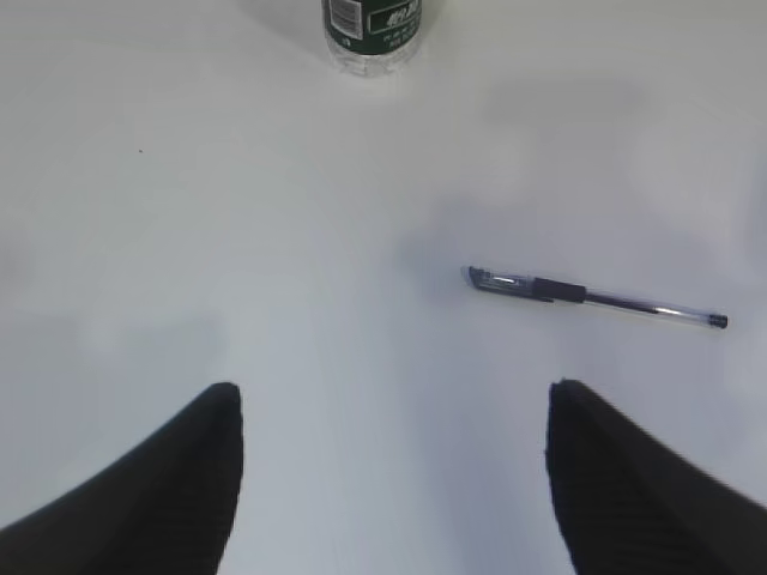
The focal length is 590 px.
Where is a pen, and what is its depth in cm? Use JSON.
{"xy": [520, 286], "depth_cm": 34.3}
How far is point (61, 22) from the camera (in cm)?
38.6
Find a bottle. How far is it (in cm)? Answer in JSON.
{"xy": [372, 35], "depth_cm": 33.9}
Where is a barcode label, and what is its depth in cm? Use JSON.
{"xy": [348, 24], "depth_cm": 33.5}
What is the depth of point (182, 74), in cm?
37.9
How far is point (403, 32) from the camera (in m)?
0.35
